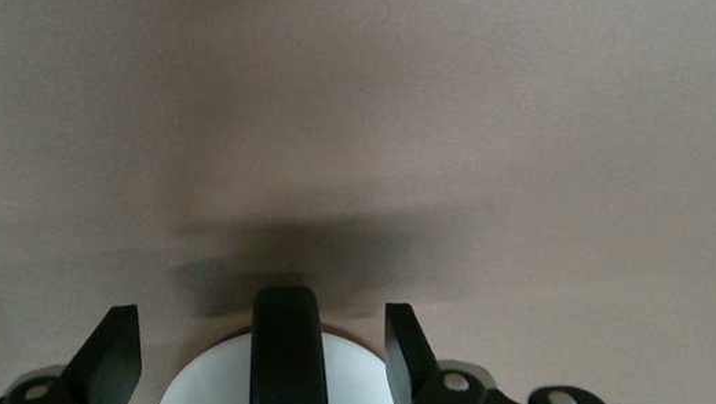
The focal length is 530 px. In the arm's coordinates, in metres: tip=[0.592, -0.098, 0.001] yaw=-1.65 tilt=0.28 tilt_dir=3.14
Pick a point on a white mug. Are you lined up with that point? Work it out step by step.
White mug: pixel (198, 403)
Going straight down, the gripper lands at: (262, 299)
Offset right in the picture ≈ -0.019 m
Offset up in the picture ≈ -0.014 m
Picture right, in the arm's axes = (cos(yaw), sin(yaw)) = (cos(-1.65), sin(-1.65)) = (-0.079, -0.997)
Picture up, in the arm's axes = (-sin(yaw), cos(yaw)) = (0.997, -0.079)
Move = offset right × picture right + offset up × picture up = -0.019 × (-0.079, -0.997) + (-0.014) × (0.997, -0.079) = (-0.012, 0.020) m
Target = tip + move = (0.592, -0.098) + (-0.012, 0.020) = (0.580, -0.078) m
Distance to move = √((-0.012)² + 0.020²) = 0.023 m
Lined up (within 0.02 m)? 0.023 ≥ 0.02, so no
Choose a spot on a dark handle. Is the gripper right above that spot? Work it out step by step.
Dark handle: pixel (291, 375)
Going straight down, the gripper lands at: (262, 299)
Offset right in the picture ≈ 0.008 m
Offset up in the picture ≈ 0.022 m (as if seen from straight overhead; perspective puts the point's pixel below the landing spot)
Picture right, in the arm's axes = (cos(yaw), sin(yaw)) = (cos(-1.65), sin(-1.65)) = (-0.079, -0.997)
Picture up, in the arm's axes = (-sin(yaw), cos(yaw)) = (0.997, -0.079)
Move = offset right × picture right + offset up × picture up = 0.008 × (-0.079, -0.997) + 0.022 × (0.997, -0.079) = (0.021, -0.010) m
Target = tip + move = (0.592, -0.098) + (0.021, -0.010) = (0.613, -0.108) m
Distance to move = √(0.021² + (-0.010)²) = 0.023 m
Lined up (within 0.02 m)? 0.023 ≥ 0.02, so no
